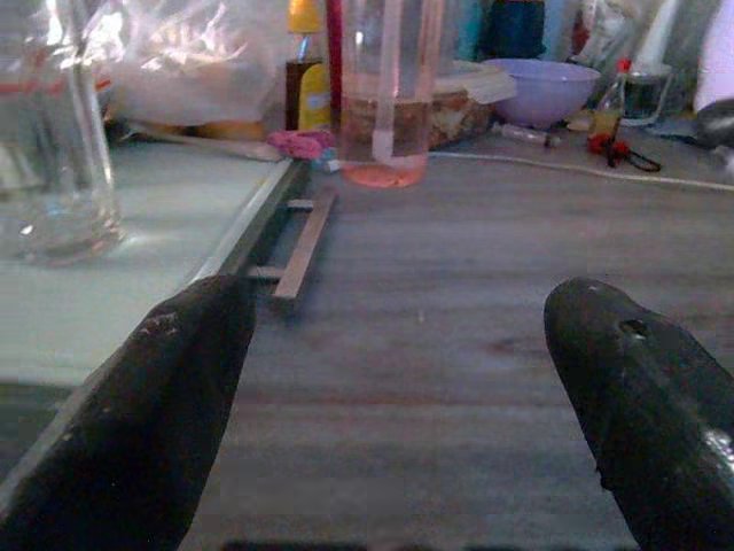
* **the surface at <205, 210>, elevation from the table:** 0.018 metres
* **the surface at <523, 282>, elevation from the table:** 0.000 metres
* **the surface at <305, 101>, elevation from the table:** 0.045 metres
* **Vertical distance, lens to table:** 0.147 metres
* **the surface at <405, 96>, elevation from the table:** 0.069 metres
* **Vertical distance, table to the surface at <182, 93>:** 0.058 metres
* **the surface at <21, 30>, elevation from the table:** 0.122 metres
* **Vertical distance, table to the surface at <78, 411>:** 0.100 metres
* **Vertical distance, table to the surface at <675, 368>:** 0.103 metres
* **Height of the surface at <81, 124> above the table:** 0.082 metres
